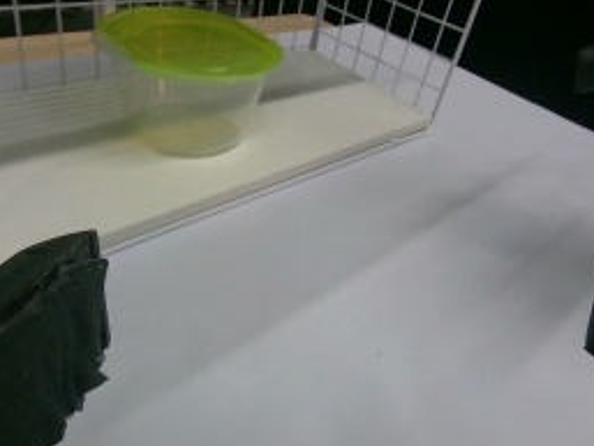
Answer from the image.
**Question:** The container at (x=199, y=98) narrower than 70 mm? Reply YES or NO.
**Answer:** NO

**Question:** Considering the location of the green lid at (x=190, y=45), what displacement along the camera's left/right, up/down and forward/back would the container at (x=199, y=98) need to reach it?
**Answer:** 13 mm to the left; 43 mm up; 33 mm forward

